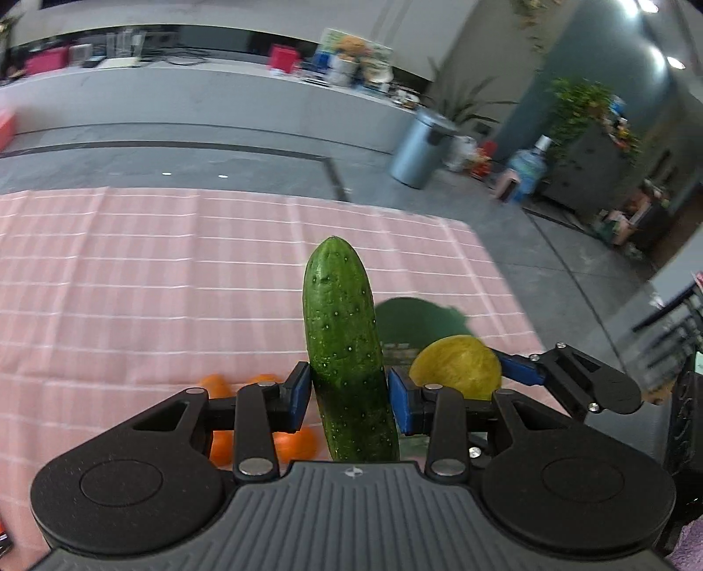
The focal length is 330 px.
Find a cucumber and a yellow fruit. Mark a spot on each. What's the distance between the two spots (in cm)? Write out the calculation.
Cucumber: at (345, 353), depth ≈ 13.1 cm
Yellow fruit: at (460, 361), depth ≈ 18.7 cm
Difference in the image plane ≈ 6.9 cm
Depth difference = 18.7 - 13.1 = 5.6 cm
Straight-line distance = √(difference in the image plane² + depth difference²) = √(6.9² + 5.6²) = 8.9 cm
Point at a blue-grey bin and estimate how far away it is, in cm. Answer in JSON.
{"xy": [423, 149], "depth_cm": 147.6}
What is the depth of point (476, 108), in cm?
188.4
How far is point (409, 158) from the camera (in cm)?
154.0
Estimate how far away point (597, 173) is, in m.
2.25
